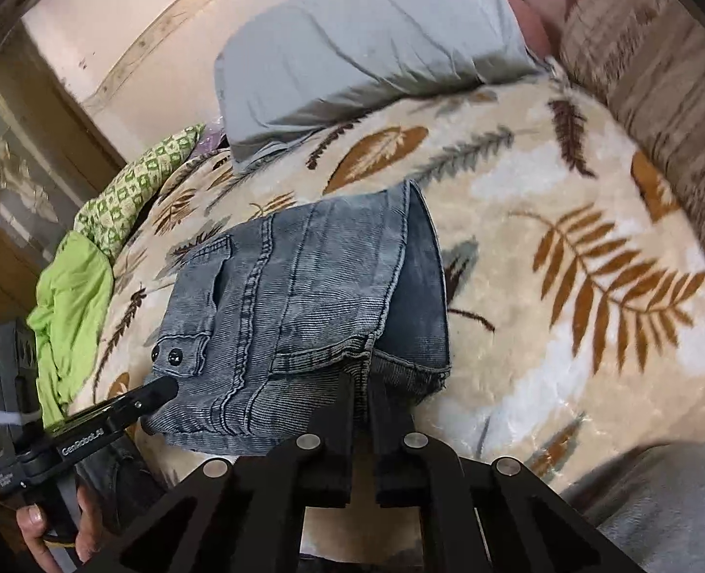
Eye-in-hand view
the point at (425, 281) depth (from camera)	18.3 cm
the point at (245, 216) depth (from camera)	41.8 cm
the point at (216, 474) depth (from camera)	5.8 cm
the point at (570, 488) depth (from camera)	10.6 cm
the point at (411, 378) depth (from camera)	15.9 cm
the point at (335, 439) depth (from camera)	7.6 cm
